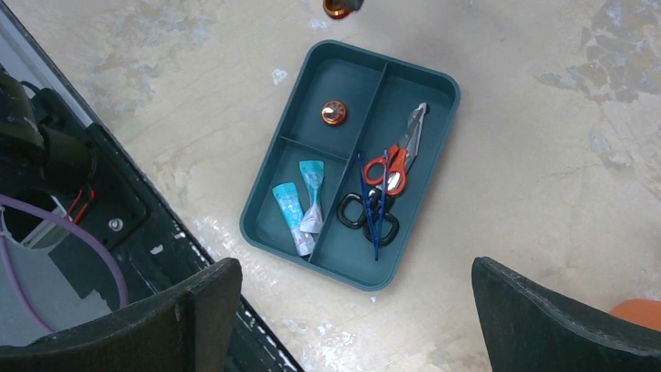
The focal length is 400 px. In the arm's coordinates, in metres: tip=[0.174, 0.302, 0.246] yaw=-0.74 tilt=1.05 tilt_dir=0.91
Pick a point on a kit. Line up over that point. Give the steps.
Kit: pixel (356, 145)
Going straight down, the gripper lands at: (390, 275)
Gap right in the image ≈ -0.031 m
Gap up in the image ≈ 0.123 m
Image right, in the arm's axes = (cos(yaw), sin(yaw)) = (cos(-0.74), sin(-0.74)) = (0.738, -0.674)
Image up, in the arm's axes = (-sin(yaw), cos(yaw)) = (0.674, 0.738)
Move = gap right × image right + gap up × image up = -0.031 × (0.738, -0.674) + 0.123 × (0.674, 0.738) = (0.060, 0.112) m
Target = tip + move = (0.174, 0.302) + (0.060, 0.112) = (0.234, 0.414) m
Distance to move = √(0.060² + 0.112²) = 0.127 m
Lined up before the move (within 0.02 m)? 0.127 ≥ 0.02, so no
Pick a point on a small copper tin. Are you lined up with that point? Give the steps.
Small copper tin: pixel (335, 111)
Going straight down, the gripper lands at: (390, 275)
Gap right in the image ≈ -0.055 m
Gap up in the image ≈ 0.164 m
Image right, in the arm's axes = (cos(yaw), sin(yaw)) = (cos(-0.74), sin(-0.74)) = (0.738, -0.674)
Image up, in the arm's axes = (-sin(yaw), cos(yaw)) = (0.674, 0.738)
Move = gap right × image right + gap up × image up = -0.055 × (0.738, -0.674) + 0.164 × (0.674, 0.738) = (0.070, 0.158) m
Target = tip + move = (0.174, 0.302) + (0.070, 0.158) = (0.244, 0.460) m
Distance to move = √(0.070² + 0.158²) = 0.173 m
Lined up (within 0.02 m)? 0.173 ≥ 0.02, so no
